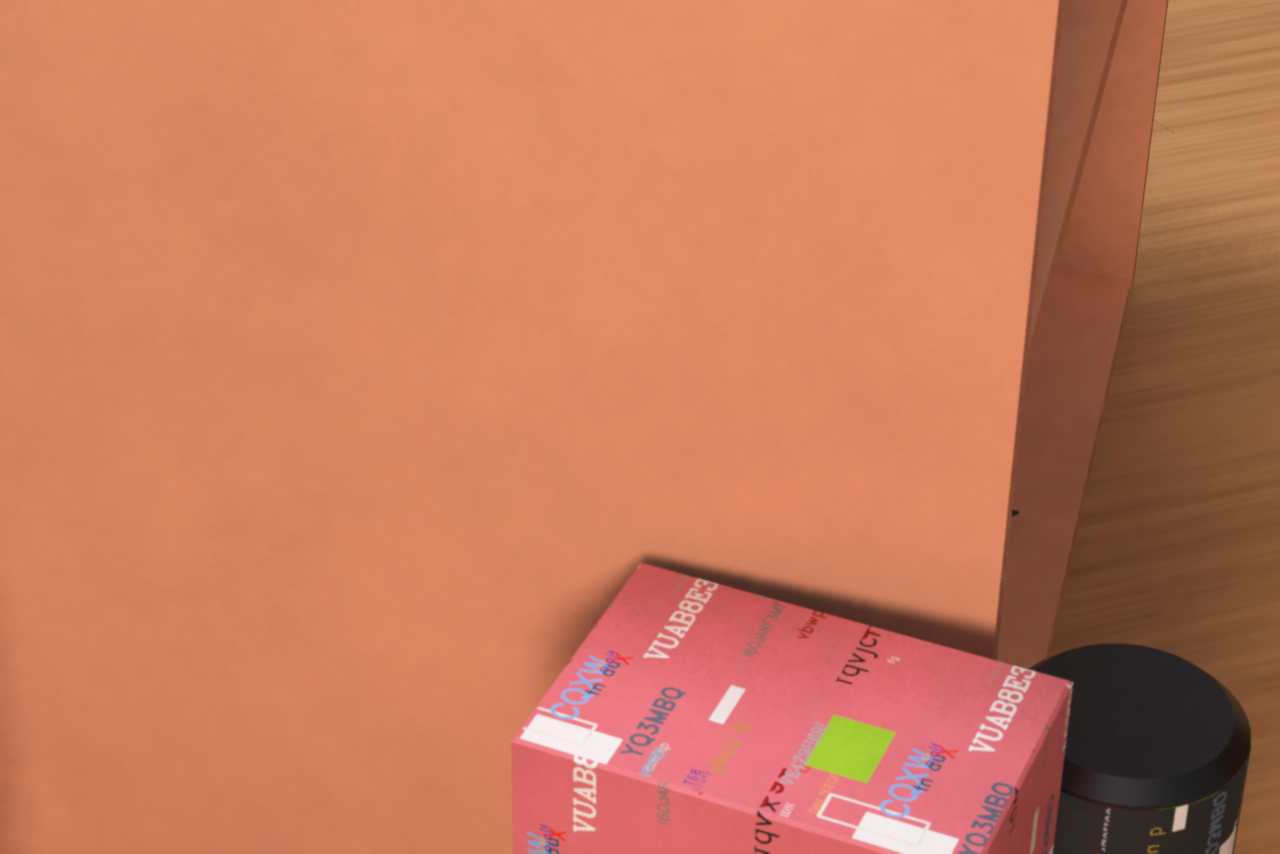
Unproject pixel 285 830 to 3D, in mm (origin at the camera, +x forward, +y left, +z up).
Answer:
(736, 84, -96)

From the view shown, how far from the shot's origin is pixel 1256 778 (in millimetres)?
845

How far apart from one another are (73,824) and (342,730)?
0.084 metres

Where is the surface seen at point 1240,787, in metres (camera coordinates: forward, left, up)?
(0.656, -0.128, -0.077)

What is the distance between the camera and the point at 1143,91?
99.6cm

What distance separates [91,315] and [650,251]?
0.128 meters

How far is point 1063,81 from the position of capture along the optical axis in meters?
0.724

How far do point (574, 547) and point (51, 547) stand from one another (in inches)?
4.94

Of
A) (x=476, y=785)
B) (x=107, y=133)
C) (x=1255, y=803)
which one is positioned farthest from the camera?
(x=1255, y=803)

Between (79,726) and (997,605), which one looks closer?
(997,605)

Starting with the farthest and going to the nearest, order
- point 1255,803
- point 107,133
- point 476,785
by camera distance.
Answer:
point 1255,803, point 476,785, point 107,133

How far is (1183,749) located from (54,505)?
0.256 meters

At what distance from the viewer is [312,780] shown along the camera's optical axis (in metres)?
0.725

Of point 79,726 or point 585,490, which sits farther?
point 79,726

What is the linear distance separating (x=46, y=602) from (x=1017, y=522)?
0.325 metres

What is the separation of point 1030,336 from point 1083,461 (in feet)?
1.052

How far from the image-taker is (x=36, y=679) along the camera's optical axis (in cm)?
72.9

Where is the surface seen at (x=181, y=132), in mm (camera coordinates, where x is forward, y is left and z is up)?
(631, 94, 60)

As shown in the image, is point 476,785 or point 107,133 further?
point 476,785

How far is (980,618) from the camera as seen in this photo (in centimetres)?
65.0

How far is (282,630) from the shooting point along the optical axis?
70.1 centimetres

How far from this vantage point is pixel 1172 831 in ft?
2.121

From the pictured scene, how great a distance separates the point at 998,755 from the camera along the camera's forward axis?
60.7cm
